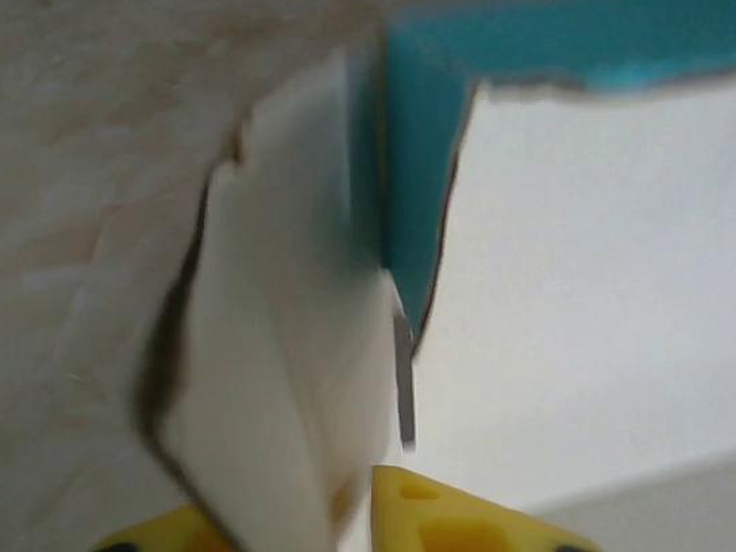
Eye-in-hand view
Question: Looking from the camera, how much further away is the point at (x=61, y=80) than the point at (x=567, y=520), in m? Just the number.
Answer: 0.128

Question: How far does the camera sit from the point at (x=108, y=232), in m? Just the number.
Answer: 0.213

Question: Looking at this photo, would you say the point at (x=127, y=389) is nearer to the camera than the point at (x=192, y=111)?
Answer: yes

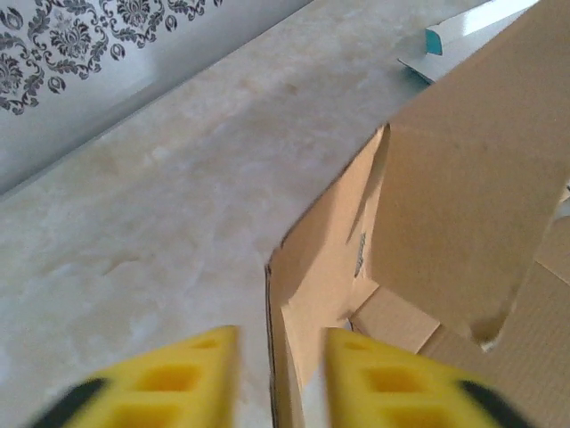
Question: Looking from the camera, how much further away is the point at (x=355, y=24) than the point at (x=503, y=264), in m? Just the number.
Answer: 0.307

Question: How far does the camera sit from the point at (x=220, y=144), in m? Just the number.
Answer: 0.315

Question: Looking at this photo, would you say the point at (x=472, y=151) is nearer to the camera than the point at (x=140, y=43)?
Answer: yes

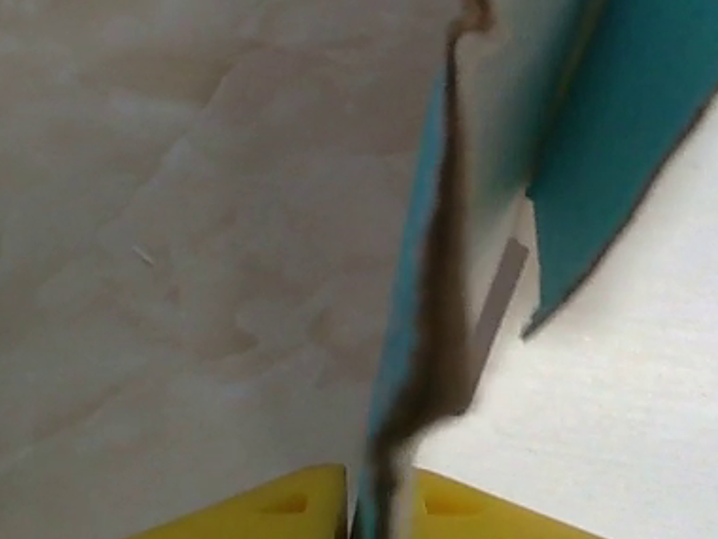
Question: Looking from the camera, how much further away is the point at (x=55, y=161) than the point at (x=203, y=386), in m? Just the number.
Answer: 0.027

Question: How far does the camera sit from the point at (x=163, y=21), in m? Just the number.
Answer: 0.222

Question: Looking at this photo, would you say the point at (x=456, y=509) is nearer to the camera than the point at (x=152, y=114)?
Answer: yes

